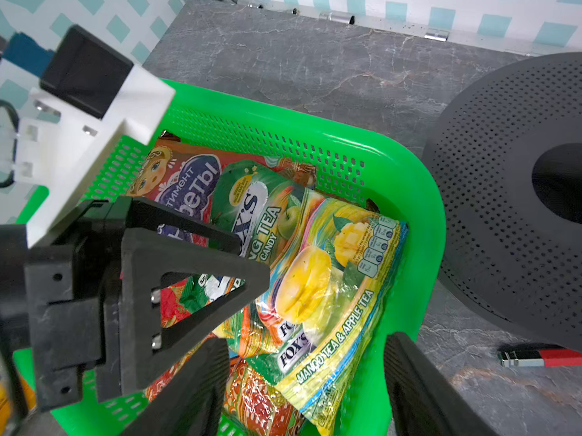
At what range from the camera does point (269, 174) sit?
236 mm

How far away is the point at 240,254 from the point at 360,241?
9.8 centimetres

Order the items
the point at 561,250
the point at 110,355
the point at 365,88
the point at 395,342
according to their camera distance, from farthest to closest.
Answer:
the point at 365,88 → the point at 561,250 → the point at 110,355 → the point at 395,342

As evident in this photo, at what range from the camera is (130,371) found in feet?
0.41

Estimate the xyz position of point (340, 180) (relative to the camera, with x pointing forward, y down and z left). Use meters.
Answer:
(0.239, -0.032, -0.046)

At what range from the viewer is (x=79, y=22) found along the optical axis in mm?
440

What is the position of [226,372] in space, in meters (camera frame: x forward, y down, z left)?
(0.096, 0.050, 0.022)

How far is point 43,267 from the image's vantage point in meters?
0.11

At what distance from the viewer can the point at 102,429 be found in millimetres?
195

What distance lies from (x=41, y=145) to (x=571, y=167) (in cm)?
33.2

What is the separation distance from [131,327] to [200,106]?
207 millimetres

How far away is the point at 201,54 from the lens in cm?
43.8

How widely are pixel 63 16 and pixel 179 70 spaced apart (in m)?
0.18

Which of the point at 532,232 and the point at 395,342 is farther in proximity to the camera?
the point at 532,232

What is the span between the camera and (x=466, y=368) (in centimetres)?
21.0

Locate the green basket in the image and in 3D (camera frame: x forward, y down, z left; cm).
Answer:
(416, 171), at (17.5, -3.0, -8.6)

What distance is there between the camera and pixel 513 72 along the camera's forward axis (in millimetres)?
198

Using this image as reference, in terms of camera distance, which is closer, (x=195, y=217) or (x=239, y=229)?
(x=239, y=229)
